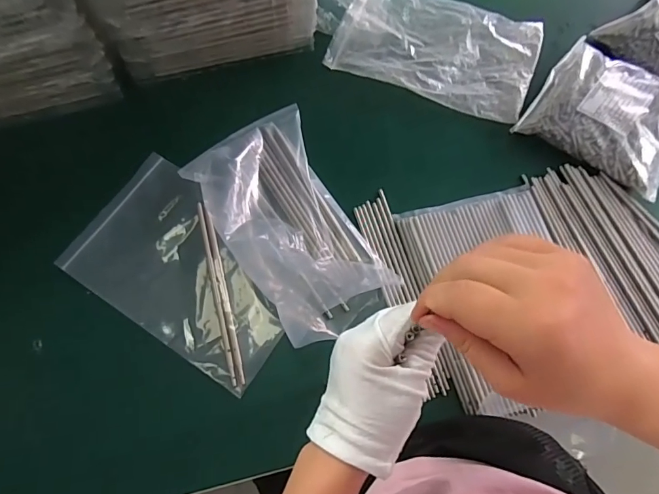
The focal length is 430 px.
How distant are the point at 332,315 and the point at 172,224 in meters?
0.244

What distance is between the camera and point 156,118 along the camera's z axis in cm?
83.3

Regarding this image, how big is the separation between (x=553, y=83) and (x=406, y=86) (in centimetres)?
20.0

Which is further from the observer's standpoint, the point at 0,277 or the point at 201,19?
the point at 0,277

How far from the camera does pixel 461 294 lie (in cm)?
21.6

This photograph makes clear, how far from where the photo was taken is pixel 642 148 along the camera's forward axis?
1.866ft

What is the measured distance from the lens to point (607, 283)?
539 mm

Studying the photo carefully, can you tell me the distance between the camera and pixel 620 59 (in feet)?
2.081

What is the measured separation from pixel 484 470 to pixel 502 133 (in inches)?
17.18

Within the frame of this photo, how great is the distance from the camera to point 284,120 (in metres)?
0.603

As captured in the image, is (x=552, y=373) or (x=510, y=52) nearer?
(x=552, y=373)

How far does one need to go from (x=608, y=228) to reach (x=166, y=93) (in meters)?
0.757

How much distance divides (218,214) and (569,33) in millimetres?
596

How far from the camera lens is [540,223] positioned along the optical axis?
56.2cm

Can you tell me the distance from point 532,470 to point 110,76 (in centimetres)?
67.8

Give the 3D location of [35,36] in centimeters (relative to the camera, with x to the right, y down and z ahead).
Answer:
(-34.5, -24.6, 48.7)

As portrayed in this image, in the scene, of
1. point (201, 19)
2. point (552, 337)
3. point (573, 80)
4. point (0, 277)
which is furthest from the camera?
point (0, 277)

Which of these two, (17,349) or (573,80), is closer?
(573,80)

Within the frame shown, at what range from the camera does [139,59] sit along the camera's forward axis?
22.55 inches

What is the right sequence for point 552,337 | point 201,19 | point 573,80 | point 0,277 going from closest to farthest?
point 552,337
point 201,19
point 573,80
point 0,277

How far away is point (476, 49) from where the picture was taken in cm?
65.4

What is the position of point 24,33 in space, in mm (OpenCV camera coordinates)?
(-354, -248, 480)

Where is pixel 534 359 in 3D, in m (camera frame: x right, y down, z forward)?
(0.094, 0.052, 0.203)
